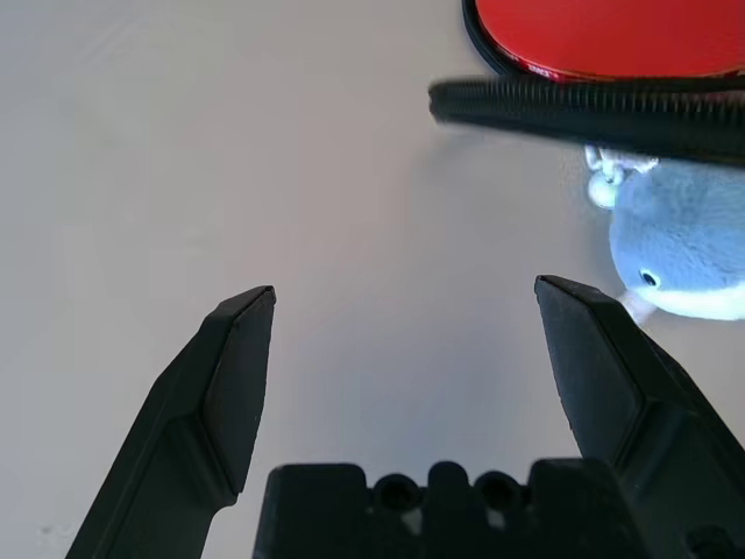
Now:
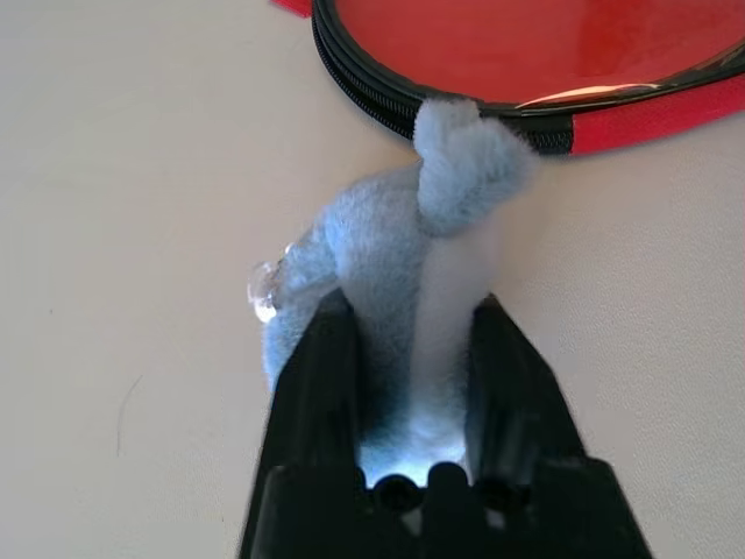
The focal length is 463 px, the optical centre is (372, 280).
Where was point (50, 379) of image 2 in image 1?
[352, 229]
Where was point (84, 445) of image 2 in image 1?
[373, 283]
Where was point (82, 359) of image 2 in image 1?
[382, 223]
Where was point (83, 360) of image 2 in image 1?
[382, 224]
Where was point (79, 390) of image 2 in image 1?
[375, 244]
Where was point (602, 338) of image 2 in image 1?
out of view
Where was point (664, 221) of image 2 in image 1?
out of view
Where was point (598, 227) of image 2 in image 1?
out of view
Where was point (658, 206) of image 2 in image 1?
out of view
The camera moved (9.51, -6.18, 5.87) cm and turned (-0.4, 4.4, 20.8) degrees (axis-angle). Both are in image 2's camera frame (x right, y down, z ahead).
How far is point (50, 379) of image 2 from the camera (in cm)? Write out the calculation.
Match in image 1: (352, 229)
Lens distortion: small
With the camera's turn undone = (352, 229) rotated by (0.4, -4.4, -20.8) degrees = (299, 242)
Shift in x = 299 - 50 = 249 px
Pixels from centre = 299 - 372 = -73 px
Depth = (focal length × move right - pixels from centre × move ahead) / shift = (463 × 9.51 - (-73) × 5.87) / 249 = (4403.13 - (-428.51)) / 249 = 4831.64 / 249 = 19.4 cm
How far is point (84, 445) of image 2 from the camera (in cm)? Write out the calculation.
Match in image 1: (373, 283)
Lens distortion: small
With the camera's turn undone = (373, 283) rotated by (0.4, -4.4, -20.8) degrees = (339, 286)
Shift in x = 339 - 84 = 255 px
Pixels from centre = 339 - 372 = -33 px
Depth = (focal length × move right - pixels from centre × move ahead) / shift = (463 × 9.51 - (-33) × 5.87) / 255 = (4403.13 - (-193.71)) / 255 = 4596.84 / 255 = 18.0 cm
